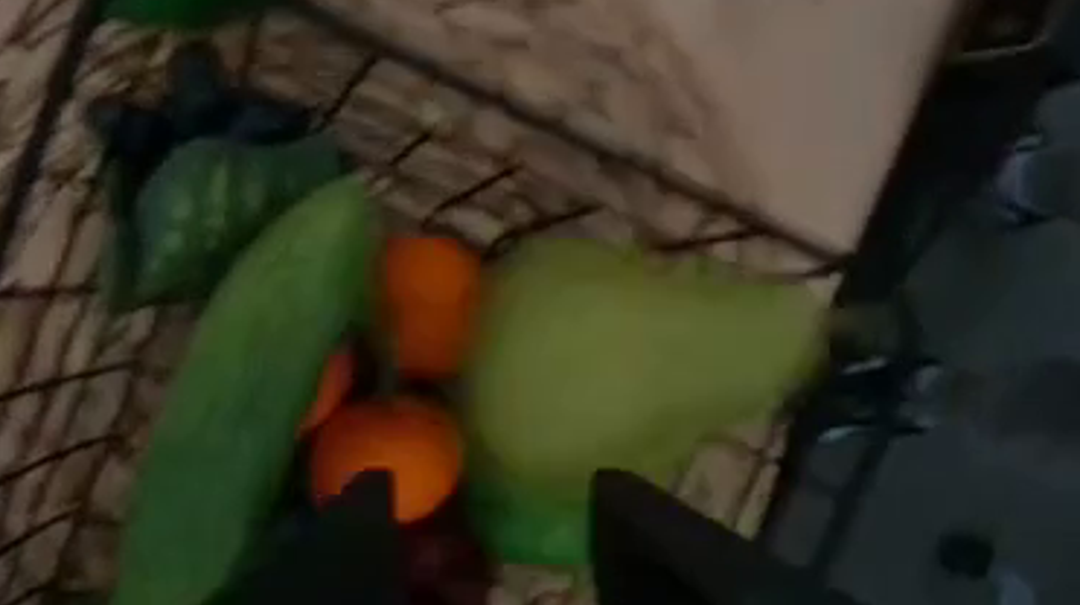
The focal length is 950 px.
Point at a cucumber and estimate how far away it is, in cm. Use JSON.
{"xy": [289, 298], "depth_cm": 21.0}
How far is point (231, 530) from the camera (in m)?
0.24
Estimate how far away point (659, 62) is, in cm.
35.0
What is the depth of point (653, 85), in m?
0.35
